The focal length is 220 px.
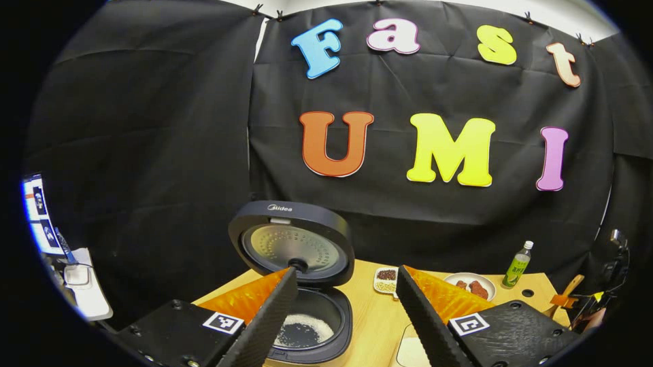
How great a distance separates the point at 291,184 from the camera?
94.7cm

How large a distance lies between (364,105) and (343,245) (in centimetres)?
67.0

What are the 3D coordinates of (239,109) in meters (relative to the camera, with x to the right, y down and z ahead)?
(-0.410, -0.377, 0.894)

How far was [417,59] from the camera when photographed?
662 millimetres

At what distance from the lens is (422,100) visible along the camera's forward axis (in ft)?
2.319

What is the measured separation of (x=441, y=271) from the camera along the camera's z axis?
2.515ft

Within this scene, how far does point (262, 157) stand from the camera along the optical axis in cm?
96.6

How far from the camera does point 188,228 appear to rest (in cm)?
79.1

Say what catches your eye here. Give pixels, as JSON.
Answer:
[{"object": "rice cooker", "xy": [302, 291]}]

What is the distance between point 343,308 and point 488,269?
71.9 centimetres

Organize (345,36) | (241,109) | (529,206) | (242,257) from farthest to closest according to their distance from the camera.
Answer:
(241,109)
(345,36)
(529,206)
(242,257)

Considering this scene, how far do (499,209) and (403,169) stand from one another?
1.439ft

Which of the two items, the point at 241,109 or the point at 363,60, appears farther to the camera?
the point at 241,109

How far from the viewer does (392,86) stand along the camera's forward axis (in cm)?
73.7

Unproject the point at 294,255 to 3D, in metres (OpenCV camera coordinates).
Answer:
(-0.064, 0.158, 0.394)

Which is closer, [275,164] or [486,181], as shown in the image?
[486,181]

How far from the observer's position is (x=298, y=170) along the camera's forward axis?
92.9 centimetres

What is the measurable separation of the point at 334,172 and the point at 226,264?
0.741m
